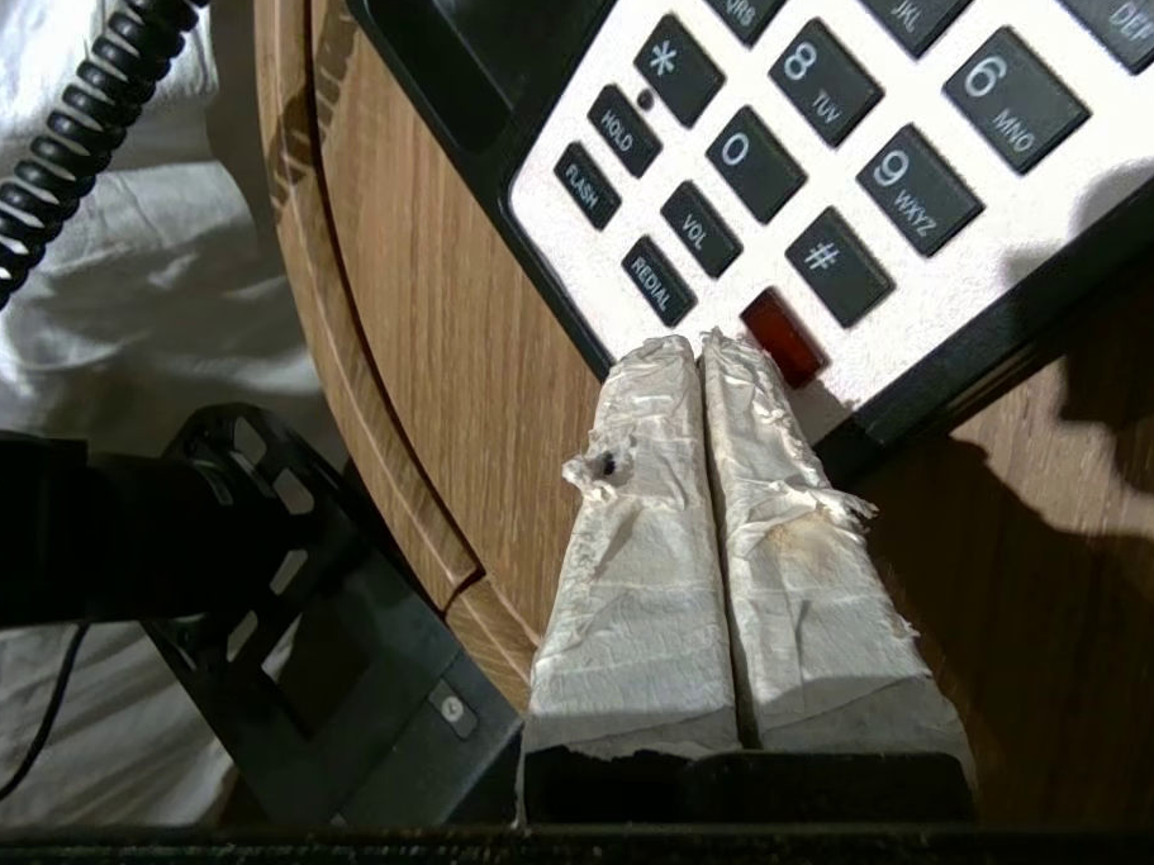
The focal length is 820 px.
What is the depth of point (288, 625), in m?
0.452
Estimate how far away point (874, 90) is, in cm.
10.5
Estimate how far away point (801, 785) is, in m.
0.065
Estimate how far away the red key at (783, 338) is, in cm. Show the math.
True span ≈ 1.5 cm
Opposite edges: (755, 300), (812, 379)
Span in the image = √((812 − 755)² + (379 − 300)²) = 97 px
Depth = focal length × true span / span in the image = 820 × 1.5 / 97 = 12.7 cm
